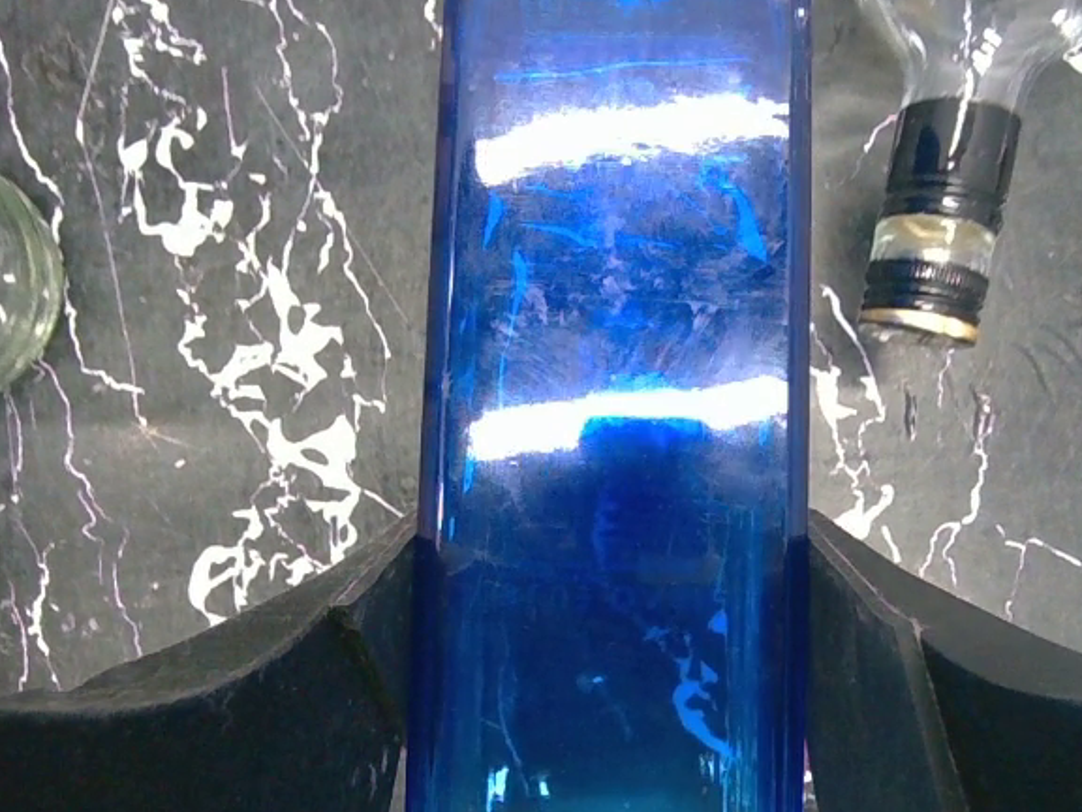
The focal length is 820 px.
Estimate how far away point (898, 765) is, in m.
0.088
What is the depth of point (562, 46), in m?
0.129
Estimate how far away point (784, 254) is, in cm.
12.6
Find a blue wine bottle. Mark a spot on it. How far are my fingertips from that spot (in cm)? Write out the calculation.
Where the fingertips would meet: at (614, 528), depth ≈ 14.9 cm
Blue wine bottle: at (609, 702), depth ≈ 12.1 cm
Forward = object depth − fingertip depth = 12.1 − 14.9 = -2.8 cm
Right of the fingertips ≈ 0.0 cm
Down from the fingertips ≈ 2.2 cm
Distance = √(forward² + right² + down²) = √((-2.8)² + 0.0² + 2.2²) = 3.6 cm
